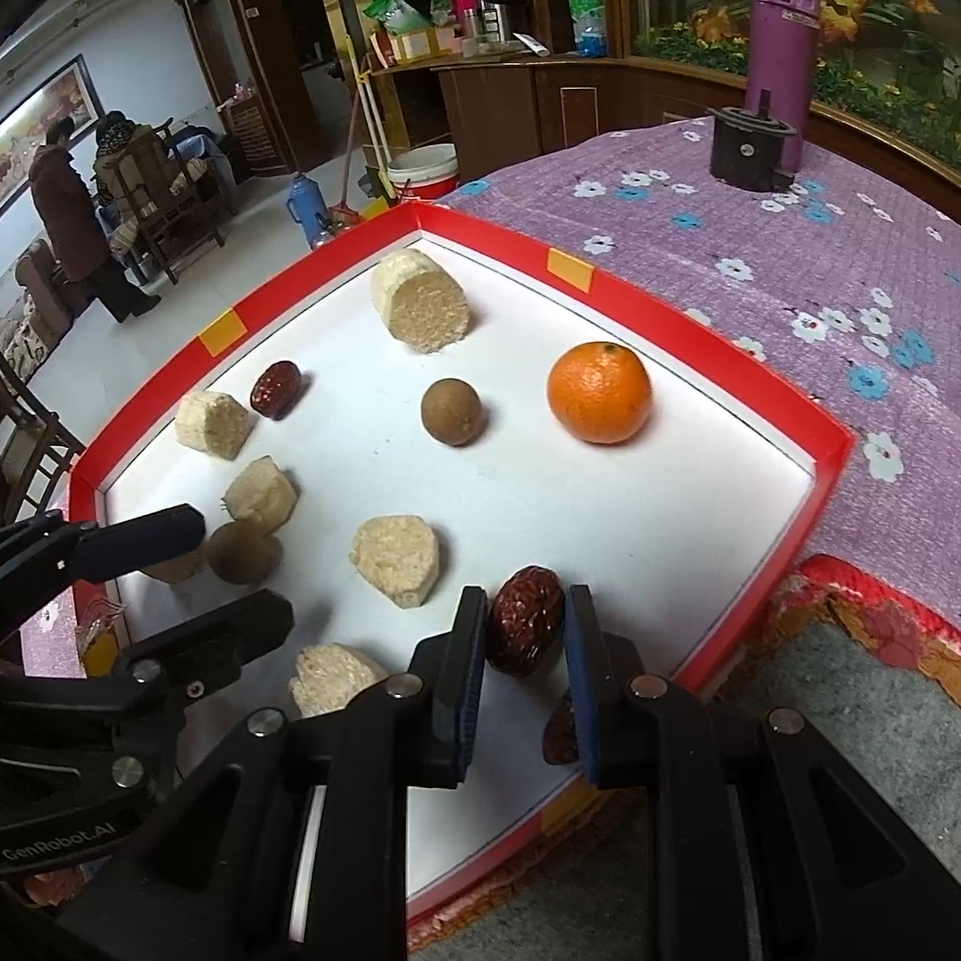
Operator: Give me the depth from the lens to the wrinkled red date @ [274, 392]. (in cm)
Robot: 17.1
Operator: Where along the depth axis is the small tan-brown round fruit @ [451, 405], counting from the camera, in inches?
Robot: 5.8
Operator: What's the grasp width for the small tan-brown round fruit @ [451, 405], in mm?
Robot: 21
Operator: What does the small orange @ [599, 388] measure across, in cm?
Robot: 3.4
